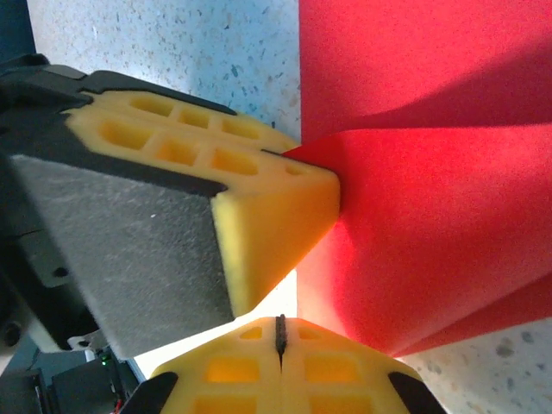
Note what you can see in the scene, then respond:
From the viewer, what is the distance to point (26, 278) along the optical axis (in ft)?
0.250

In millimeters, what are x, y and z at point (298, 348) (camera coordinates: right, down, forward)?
(5, 29, 71)

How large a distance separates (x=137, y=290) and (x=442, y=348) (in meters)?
0.071

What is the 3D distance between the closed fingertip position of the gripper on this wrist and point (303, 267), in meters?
0.026

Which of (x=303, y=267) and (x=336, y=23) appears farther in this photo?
(x=303, y=267)

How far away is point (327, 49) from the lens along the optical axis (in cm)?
8.8

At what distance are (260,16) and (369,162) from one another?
0.063 m

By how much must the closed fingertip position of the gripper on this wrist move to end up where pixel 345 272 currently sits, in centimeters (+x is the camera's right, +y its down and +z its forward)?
(1.8, -1.7, 0.5)

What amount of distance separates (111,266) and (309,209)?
0.144ft

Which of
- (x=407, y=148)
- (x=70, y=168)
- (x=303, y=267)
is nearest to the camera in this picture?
(x=70, y=168)

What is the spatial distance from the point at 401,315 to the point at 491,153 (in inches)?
1.76

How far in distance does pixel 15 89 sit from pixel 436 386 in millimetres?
119

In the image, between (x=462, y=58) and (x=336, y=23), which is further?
(x=336, y=23)

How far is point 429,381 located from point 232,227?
0.064 meters

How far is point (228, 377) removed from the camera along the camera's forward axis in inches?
2.82

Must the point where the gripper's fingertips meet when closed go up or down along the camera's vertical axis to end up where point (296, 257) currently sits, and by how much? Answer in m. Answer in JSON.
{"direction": "up", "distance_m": 0.023}

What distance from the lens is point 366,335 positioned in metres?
0.096

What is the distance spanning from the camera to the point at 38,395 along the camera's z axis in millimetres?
330

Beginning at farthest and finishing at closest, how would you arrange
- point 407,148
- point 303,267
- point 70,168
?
point 303,267 > point 407,148 > point 70,168

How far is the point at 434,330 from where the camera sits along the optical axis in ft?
0.261

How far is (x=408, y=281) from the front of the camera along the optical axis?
8.2 cm

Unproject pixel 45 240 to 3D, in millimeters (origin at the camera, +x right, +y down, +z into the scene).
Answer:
(-48, 6, 69)

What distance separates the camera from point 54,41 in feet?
1.220

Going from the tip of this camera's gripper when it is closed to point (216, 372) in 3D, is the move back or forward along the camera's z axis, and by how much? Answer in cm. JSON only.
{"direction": "back", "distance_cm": 2.3}

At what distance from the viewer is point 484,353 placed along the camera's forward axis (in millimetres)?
72

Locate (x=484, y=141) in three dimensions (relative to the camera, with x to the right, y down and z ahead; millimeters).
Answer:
(39, -13, 63)
